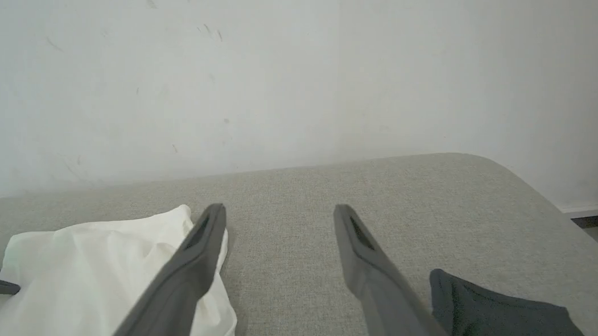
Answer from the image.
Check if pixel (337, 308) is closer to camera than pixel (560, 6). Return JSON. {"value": true}
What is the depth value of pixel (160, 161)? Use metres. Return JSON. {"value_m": 0.595}
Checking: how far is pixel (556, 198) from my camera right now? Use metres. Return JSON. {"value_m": 0.698}
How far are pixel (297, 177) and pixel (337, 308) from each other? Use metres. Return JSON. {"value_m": 0.222}
